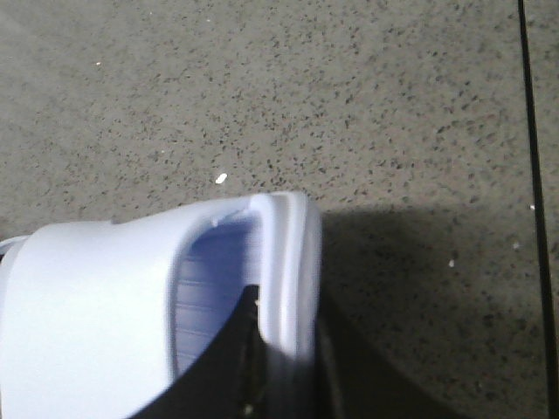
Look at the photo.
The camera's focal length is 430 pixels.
> Guess how far the surface at [76, 331] is from the lens. [mm]
approx. 168 millimetres
> Guess how far the surface at [124, 126] is from the lens. [mm]
approx. 330 millimetres
> Guess how far the surface at [111, 270] is from the lens. [mm]
approx. 161 millimetres
